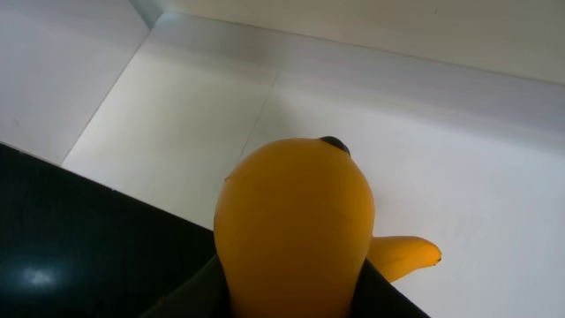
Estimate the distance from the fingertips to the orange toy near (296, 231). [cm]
3.0 cm.
